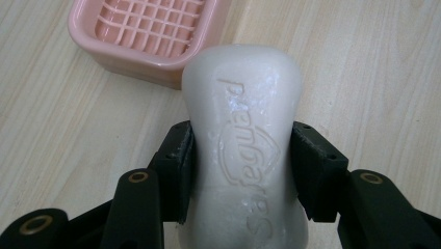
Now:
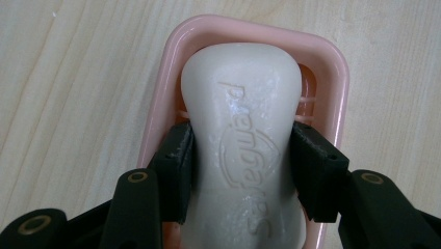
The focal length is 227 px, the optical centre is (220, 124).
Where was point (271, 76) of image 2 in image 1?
moved
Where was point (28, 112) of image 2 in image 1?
out of view
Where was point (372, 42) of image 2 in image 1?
out of view
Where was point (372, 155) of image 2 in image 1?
[278, 13]
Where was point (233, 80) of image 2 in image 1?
moved
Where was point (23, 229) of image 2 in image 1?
on the gripper
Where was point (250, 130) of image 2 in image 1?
moved
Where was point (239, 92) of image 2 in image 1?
moved
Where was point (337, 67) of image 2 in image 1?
out of view
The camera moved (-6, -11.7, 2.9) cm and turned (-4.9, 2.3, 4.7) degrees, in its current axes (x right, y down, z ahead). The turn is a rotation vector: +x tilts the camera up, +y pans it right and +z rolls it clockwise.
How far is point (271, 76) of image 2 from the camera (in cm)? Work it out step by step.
In image 1: it moved, so can't triangulate
Depth ≈ 7.5 cm
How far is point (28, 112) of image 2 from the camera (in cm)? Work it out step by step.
In image 1: out of view, so can't triangulate
Depth ≈ 12.9 cm
